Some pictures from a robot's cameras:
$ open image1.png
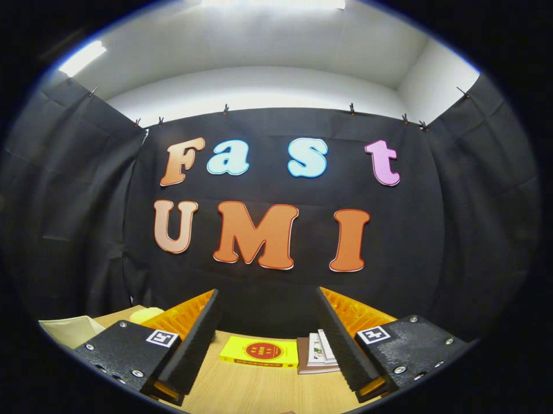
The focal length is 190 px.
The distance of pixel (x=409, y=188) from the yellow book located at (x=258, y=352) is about 97.7 centimeters.
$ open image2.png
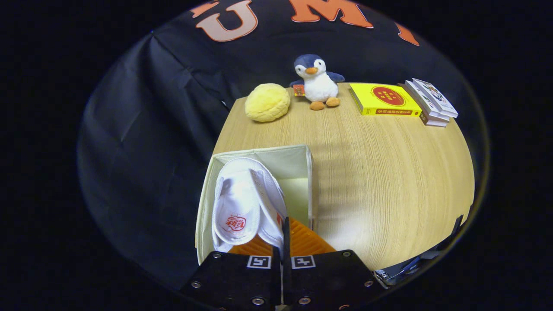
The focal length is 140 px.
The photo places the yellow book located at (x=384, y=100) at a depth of 34.3 centimeters.
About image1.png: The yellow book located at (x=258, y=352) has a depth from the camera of 43.3 centimeters.
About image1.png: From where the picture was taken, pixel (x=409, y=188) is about 72.6 centimeters away.
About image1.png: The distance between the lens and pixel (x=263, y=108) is 95.8 centimeters.
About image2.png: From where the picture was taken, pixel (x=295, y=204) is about 31.4 centimeters away.
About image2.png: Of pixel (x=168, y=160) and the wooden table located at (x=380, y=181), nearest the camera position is the wooden table located at (x=380, y=181).
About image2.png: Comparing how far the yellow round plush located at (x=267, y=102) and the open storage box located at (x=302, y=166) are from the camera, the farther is the yellow round plush.
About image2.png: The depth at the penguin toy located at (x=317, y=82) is 36.9 centimeters.
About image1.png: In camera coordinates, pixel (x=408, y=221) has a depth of 69.2 centimeters.
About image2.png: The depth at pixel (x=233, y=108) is 62.1 centimeters.
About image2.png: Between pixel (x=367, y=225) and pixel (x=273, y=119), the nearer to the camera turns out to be pixel (x=367, y=225).
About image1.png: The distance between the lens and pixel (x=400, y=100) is 93.0 centimeters.
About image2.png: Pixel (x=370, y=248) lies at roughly 21.7 centimeters from the camera.
